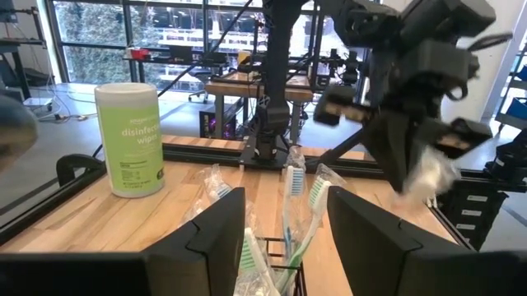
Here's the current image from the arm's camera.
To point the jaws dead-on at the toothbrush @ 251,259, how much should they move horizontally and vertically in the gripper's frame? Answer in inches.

0.9 in to the left, 5.0 in down

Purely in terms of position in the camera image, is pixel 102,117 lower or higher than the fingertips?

higher

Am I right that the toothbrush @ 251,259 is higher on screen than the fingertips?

no

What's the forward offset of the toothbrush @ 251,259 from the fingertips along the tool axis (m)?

0.105 m

